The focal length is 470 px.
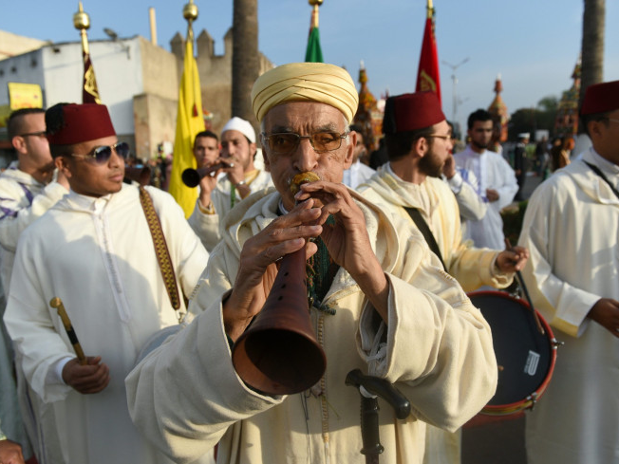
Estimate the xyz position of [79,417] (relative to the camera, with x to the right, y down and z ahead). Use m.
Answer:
(-1.33, 1.07, 2.73)

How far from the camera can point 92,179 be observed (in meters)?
2.76

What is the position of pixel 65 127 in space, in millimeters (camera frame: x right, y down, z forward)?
(-1404, -600, 2718)

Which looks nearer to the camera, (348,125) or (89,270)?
(348,125)

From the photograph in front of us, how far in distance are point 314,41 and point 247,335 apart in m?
6.08

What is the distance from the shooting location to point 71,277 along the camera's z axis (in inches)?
105

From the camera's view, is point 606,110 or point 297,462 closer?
point 297,462

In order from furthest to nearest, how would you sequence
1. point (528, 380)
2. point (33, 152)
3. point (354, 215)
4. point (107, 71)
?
point (107, 71)
point (33, 152)
point (528, 380)
point (354, 215)

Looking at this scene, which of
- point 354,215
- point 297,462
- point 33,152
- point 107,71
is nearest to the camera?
point 354,215

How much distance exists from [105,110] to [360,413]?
7.89ft

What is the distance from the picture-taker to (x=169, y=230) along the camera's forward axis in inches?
115

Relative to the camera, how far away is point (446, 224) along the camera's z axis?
3314 millimetres

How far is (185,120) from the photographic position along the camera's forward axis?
746 centimetres

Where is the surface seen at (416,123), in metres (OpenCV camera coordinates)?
(0.77, -0.78, 3.43)

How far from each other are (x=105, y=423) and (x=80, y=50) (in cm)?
2896

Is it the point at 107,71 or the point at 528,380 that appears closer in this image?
the point at 528,380

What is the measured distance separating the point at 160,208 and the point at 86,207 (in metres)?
0.42

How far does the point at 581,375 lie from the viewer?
322cm

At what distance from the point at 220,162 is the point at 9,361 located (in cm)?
265

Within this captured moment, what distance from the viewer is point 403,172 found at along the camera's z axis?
3451 mm

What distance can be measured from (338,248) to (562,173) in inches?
106

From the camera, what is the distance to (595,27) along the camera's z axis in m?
8.83

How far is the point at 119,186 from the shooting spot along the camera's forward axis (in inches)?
112
